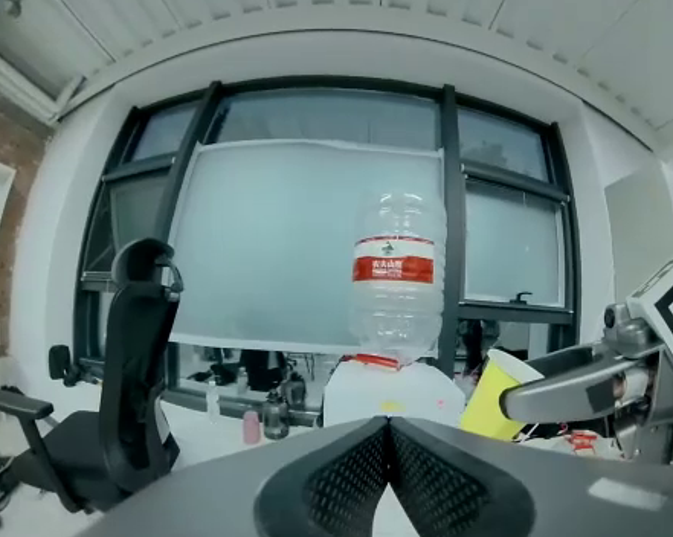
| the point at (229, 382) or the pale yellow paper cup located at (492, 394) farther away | the point at (229, 382) |
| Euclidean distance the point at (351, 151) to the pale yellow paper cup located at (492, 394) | 1410 mm |
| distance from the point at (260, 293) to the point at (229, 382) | 572 mm |
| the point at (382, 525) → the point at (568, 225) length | 1833 mm |
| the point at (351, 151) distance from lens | 1313 mm |
